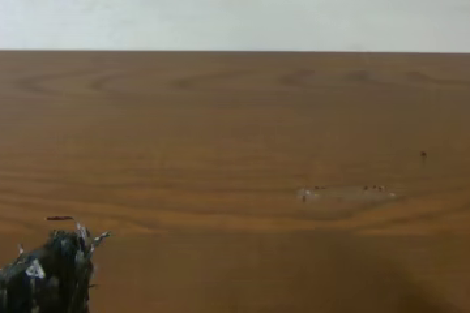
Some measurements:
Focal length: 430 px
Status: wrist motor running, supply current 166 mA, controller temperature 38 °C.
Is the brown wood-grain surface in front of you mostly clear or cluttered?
It is mostly clear, with just a few marks and specks on it.
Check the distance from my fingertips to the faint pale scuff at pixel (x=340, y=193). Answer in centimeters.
27.4 centimetres
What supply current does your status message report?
The reported supply current is 166 mA.
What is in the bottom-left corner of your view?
It is a dark, ragged-edged piece with pale, shiny bits, which looks like part of my gripper.
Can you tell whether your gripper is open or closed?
No, too little of the gripper is in view to tell whether it is open or closed.
